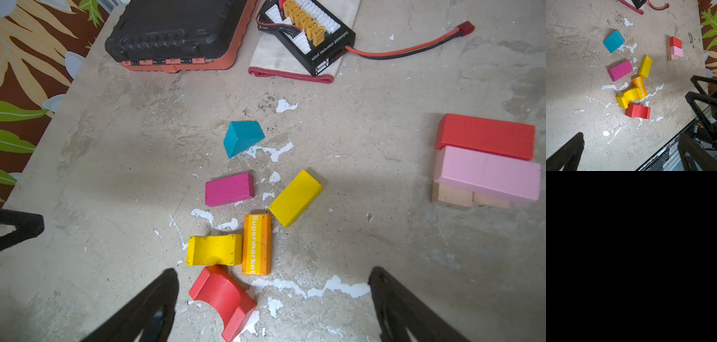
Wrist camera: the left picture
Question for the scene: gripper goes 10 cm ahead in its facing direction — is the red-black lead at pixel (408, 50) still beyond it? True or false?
True.
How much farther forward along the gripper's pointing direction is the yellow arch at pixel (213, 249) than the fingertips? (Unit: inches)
3.9 in.
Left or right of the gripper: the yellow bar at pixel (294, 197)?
Right for the yellow bar at pixel (294, 197).
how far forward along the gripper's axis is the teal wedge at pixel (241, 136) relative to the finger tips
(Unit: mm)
Roughly 174 mm.
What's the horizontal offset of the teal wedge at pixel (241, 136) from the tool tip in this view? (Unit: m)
That's 0.036 m to the left.
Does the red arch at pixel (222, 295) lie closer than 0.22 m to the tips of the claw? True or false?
True.
